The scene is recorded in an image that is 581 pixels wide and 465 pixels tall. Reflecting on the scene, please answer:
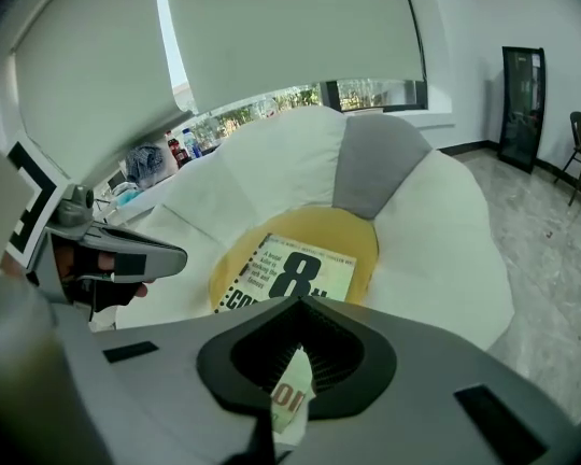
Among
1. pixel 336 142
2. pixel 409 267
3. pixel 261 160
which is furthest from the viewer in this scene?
pixel 261 160

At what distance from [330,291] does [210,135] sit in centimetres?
126.5

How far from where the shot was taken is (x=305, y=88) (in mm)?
837

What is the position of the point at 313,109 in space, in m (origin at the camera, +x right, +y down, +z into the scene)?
(0.073, -0.400, 0.436)

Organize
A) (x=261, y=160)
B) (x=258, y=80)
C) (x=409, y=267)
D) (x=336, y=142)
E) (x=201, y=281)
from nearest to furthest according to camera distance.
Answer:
(x=409, y=267) → (x=201, y=281) → (x=336, y=142) → (x=261, y=160) → (x=258, y=80)

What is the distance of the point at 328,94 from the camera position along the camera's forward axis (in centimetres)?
77.2

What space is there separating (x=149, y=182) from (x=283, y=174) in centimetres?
89.7

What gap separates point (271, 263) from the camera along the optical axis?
0.260 meters

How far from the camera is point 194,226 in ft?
1.398

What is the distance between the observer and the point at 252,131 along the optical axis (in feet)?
1.584

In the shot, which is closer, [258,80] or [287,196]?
[287,196]

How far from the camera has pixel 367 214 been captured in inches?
14.62

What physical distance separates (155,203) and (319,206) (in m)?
0.919

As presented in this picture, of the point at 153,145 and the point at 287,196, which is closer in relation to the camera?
the point at 287,196

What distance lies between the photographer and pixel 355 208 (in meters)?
0.389

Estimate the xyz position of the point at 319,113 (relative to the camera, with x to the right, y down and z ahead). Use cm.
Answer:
(8.9, -37.5, 42.7)

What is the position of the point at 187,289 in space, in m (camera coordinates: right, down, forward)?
(-0.220, 0.124, 0.311)

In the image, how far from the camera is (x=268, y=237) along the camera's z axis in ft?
0.975

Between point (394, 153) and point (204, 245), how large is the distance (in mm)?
534

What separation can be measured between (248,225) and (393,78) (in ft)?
4.581

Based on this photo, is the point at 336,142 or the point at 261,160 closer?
the point at 336,142

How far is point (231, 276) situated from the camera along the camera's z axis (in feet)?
1.064
